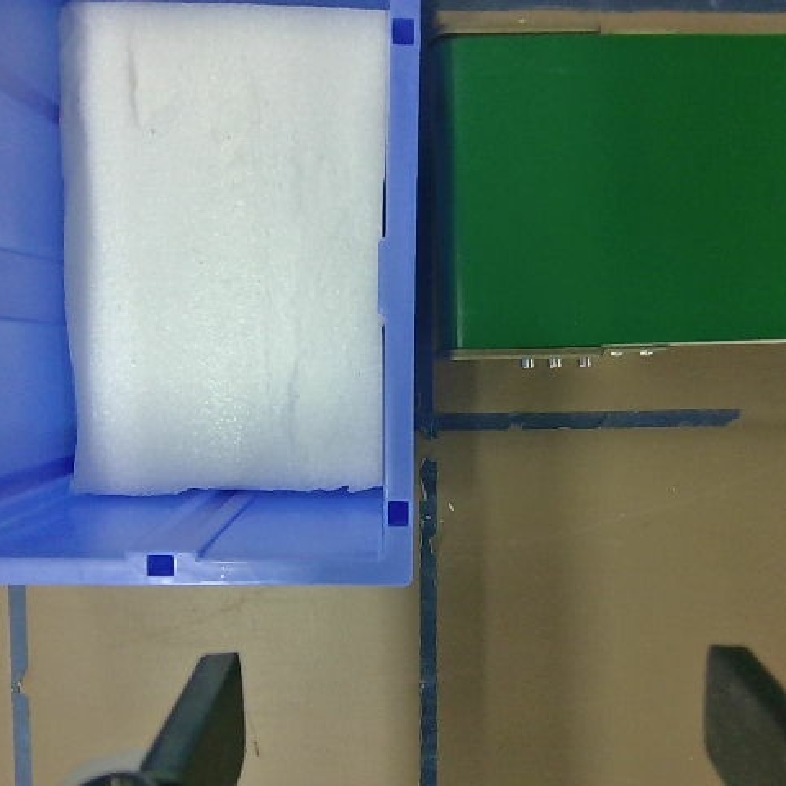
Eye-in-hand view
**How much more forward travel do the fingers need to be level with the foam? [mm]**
261 mm.

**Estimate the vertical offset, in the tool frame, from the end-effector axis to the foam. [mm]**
Up 171 mm.

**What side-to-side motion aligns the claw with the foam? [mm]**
Left 111 mm.

